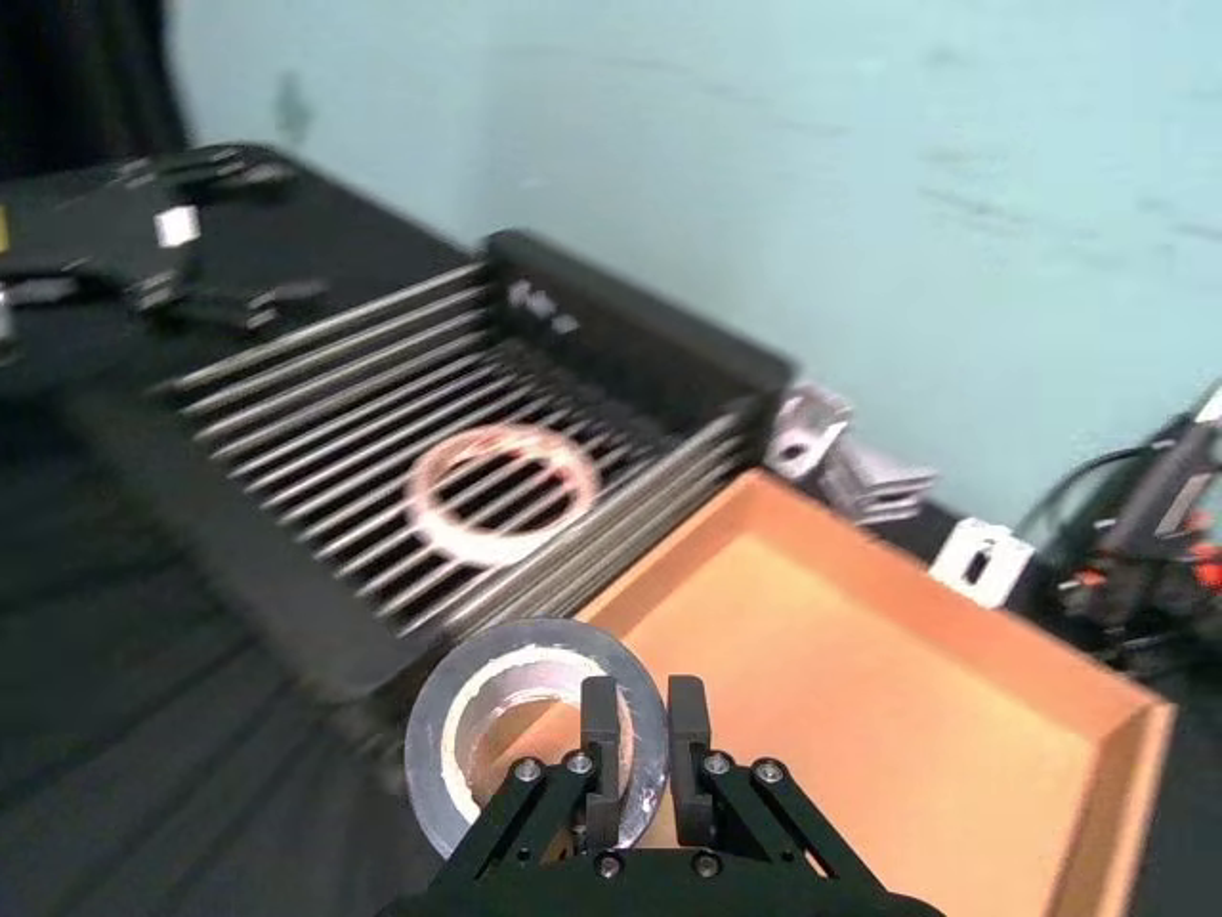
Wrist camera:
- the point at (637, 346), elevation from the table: 72 mm
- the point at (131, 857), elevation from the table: 0 mm
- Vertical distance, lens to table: 288 mm
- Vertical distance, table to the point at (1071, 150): 196 mm
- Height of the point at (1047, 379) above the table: 92 mm
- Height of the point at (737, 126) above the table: 161 mm
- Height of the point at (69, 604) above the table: 0 mm
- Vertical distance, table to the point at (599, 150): 118 mm
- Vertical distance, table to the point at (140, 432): 88 mm
